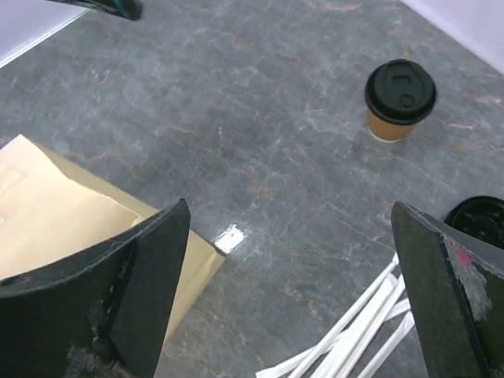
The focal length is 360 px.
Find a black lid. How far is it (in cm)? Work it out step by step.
Position in the image: (400, 93)
Edge pixels: (377, 69), (424, 117)
Size in the image = √((424 - 377)² + (117 - 69)²) = 67 px
Physical size ≈ 8.2 cm
Depth = focal length · physical size / size in the image = 360 · 8.2 / 67 = 44.1 cm
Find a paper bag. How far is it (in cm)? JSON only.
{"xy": [60, 210], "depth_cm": 22.8}
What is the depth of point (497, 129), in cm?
52.5
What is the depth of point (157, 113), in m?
0.569
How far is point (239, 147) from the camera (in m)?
0.538
